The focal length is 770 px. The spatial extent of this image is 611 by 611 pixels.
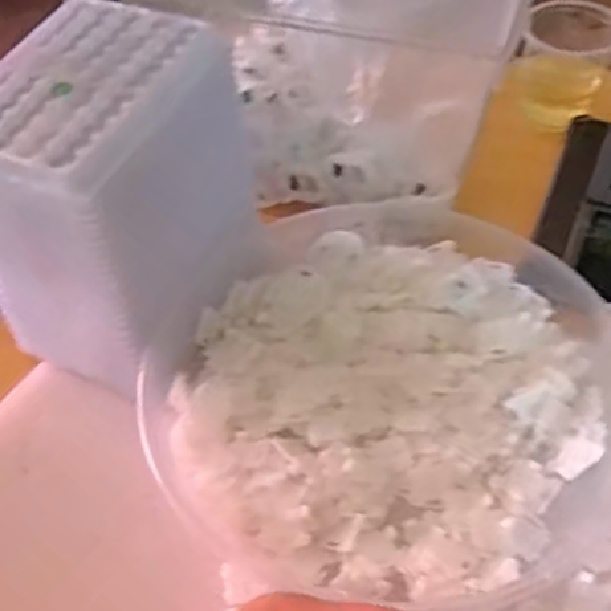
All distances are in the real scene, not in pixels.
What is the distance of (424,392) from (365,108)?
0.159 meters

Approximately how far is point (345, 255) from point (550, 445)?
0.148m

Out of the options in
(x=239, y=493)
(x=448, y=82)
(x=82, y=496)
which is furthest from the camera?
(x=448, y=82)

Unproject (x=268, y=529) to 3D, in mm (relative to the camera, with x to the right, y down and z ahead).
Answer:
(-17, 101, 344)

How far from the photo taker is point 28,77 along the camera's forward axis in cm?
35.7

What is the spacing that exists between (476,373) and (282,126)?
18.9 centimetres

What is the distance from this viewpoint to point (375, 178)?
0.472m

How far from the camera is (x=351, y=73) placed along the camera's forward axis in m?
0.431

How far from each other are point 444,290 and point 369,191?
9.0 cm

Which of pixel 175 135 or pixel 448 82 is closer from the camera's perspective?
pixel 175 135

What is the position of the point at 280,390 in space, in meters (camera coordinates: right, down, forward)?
(-0.013, 0.044, 0.395)

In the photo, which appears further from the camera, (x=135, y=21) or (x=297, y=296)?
(x=297, y=296)

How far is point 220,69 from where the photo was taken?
380 millimetres

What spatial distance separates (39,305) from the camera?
0.404 meters

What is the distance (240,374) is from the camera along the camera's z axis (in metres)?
0.398

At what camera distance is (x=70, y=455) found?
0.388 metres

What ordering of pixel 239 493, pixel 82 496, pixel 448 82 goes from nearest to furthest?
pixel 239 493 → pixel 82 496 → pixel 448 82

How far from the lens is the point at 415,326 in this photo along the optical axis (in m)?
0.423

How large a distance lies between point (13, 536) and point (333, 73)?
0.980 feet

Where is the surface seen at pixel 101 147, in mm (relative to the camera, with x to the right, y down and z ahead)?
(-84, -65, 319)

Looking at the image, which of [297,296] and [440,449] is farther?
[297,296]

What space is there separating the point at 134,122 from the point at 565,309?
0.797 feet

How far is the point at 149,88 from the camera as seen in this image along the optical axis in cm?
34.5
